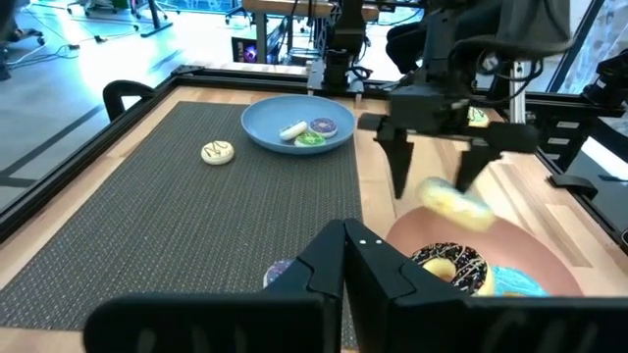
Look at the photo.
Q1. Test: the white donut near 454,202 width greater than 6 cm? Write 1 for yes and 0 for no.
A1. 0

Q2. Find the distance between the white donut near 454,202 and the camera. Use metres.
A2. approx. 0.329 m

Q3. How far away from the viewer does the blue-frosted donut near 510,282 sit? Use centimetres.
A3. approx. 29.8 cm

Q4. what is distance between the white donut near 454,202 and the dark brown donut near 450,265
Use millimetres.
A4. approx. 69 mm

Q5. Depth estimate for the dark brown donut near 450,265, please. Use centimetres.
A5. approx. 29.3 cm

